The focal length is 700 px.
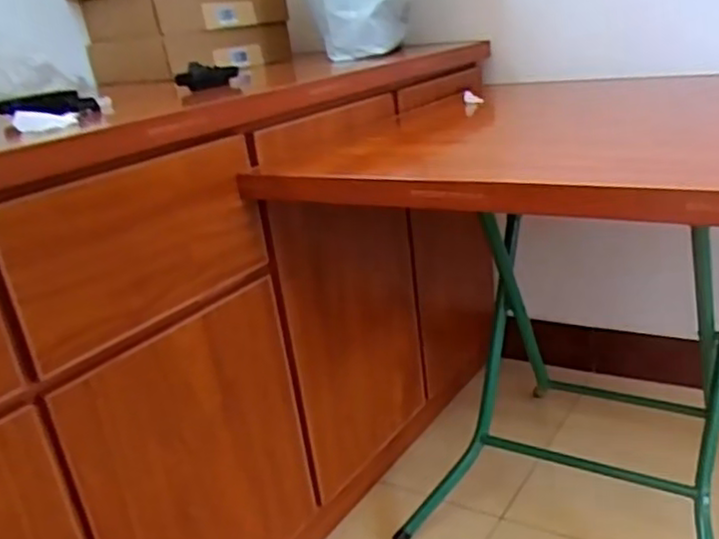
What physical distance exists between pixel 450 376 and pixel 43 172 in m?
0.97

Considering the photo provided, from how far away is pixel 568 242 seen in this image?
5.092ft

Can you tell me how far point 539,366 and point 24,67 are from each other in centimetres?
108.3

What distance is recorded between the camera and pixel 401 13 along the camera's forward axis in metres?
1.47

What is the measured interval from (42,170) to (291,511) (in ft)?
2.12

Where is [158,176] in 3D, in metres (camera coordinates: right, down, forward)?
(-0.245, -0.113, 0.888)

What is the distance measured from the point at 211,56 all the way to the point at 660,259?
3.435 ft

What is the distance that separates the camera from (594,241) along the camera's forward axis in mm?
1534

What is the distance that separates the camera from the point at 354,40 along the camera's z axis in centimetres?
140.5

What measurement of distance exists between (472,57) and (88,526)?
3.824ft

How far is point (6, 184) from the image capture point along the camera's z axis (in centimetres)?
75.8

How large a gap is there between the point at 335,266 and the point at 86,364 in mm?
458

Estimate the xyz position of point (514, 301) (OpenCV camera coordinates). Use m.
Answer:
(0.275, 0.057, 1.223)

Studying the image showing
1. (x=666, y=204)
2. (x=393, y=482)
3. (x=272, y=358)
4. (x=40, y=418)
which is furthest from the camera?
(x=393, y=482)

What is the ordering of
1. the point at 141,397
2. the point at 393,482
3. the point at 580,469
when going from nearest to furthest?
the point at 141,397 < the point at 580,469 < the point at 393,482

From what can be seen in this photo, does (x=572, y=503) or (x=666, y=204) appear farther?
(x=572, y=503)

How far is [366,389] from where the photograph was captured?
128.8cm

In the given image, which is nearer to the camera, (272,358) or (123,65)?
(272,358)

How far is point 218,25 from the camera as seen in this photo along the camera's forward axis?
1494 mm

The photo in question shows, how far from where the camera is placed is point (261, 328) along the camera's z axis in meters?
1.05

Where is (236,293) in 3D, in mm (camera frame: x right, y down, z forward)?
(-172, 35, 1002)

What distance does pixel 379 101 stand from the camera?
4.014 feet

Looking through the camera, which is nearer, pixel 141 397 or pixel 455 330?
pixel 141 397
